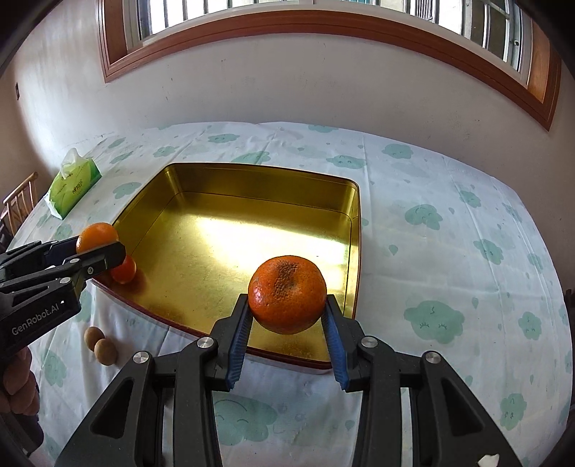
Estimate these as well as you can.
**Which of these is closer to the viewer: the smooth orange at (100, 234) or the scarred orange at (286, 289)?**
the scarred orange

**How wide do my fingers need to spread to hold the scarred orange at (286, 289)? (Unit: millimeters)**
roughly 38 mm

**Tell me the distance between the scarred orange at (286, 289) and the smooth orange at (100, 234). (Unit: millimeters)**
roughly 144 mm

